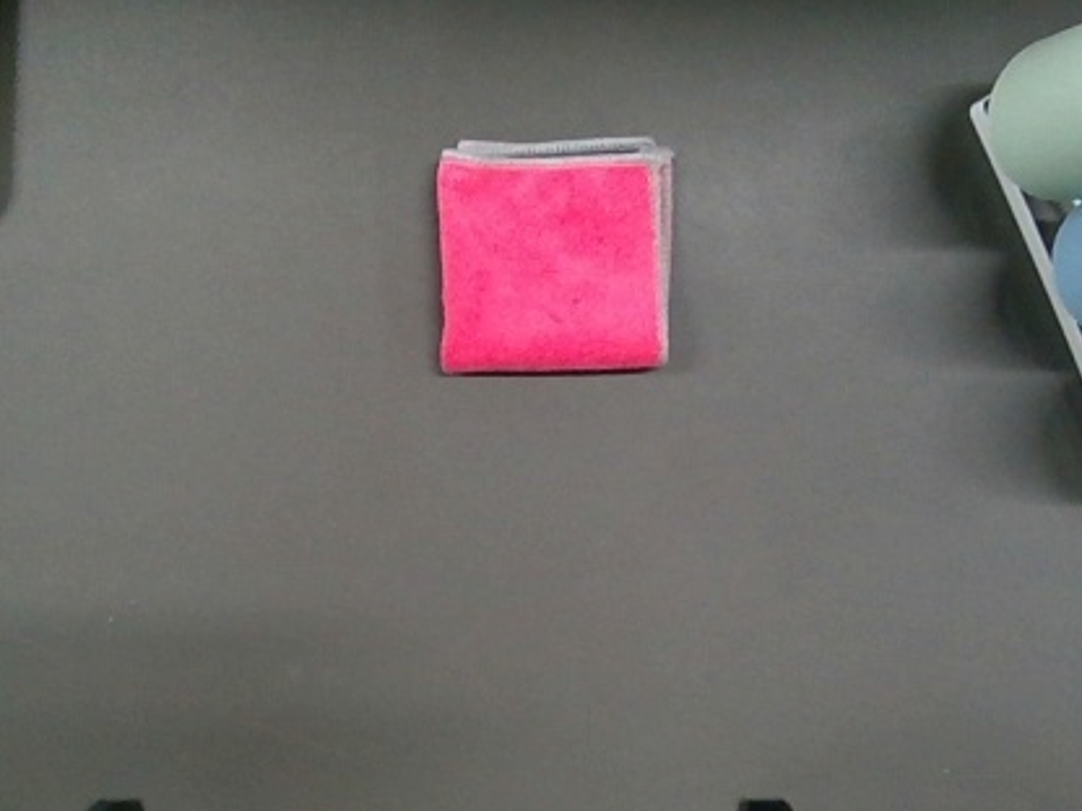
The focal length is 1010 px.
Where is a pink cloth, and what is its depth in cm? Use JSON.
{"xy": [552, 240], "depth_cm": 53.1}
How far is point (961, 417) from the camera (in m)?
0.549
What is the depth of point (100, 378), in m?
0.570
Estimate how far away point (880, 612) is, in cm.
56.6
